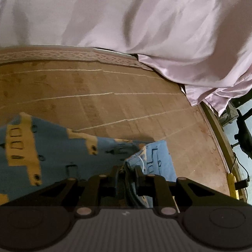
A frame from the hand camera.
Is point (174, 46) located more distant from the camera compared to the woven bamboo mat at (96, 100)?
Yes.
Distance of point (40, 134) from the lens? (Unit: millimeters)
160 mm.
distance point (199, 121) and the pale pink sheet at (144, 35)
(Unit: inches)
15.0 in.
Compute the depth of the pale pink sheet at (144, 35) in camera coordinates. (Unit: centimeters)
34.1 cm.
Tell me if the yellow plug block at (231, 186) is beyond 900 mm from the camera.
No.
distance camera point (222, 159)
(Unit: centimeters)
53.1 cm.
